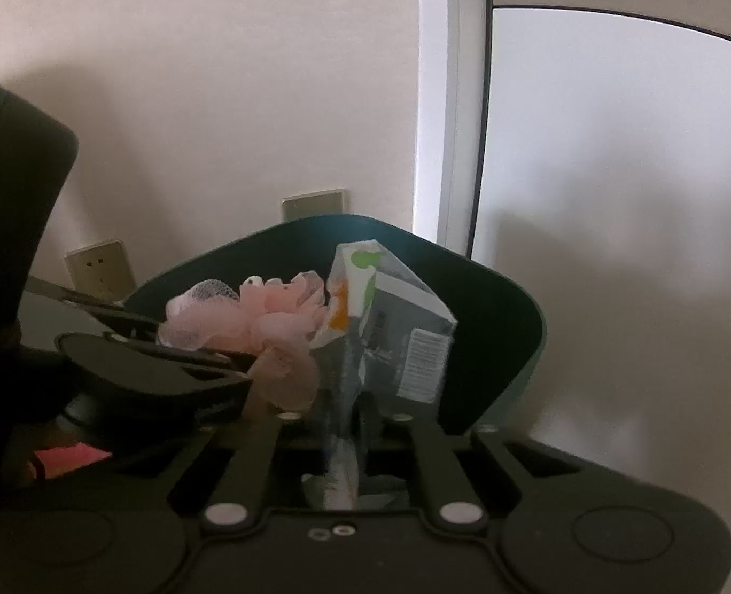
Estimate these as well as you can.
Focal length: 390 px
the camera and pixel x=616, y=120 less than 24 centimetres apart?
No.

